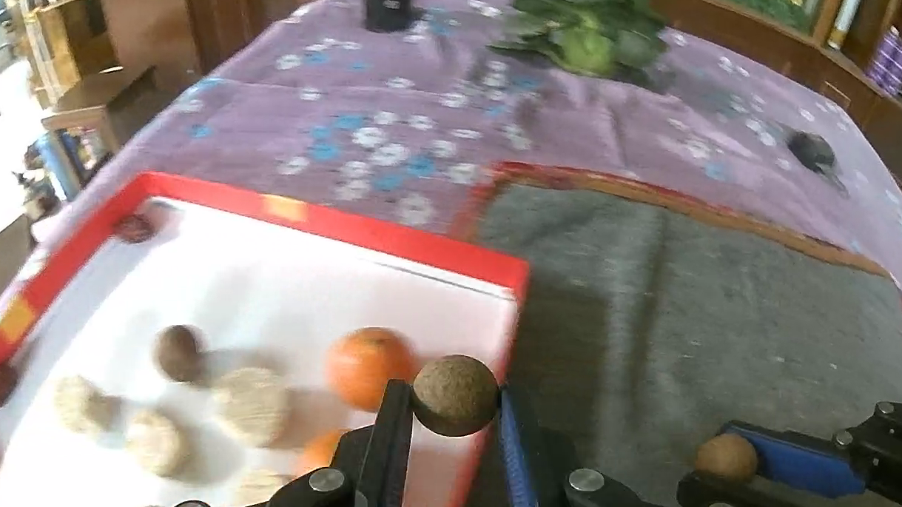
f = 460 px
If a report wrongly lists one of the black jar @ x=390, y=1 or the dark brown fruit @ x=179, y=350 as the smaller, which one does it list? the black jar
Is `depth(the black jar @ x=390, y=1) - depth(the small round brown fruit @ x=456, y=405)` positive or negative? positive
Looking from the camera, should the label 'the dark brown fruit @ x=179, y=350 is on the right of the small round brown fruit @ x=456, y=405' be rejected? yes
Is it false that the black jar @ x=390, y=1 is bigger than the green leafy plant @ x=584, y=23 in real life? yes
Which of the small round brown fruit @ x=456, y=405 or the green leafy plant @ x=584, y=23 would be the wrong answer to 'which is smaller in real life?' the green leafy plant
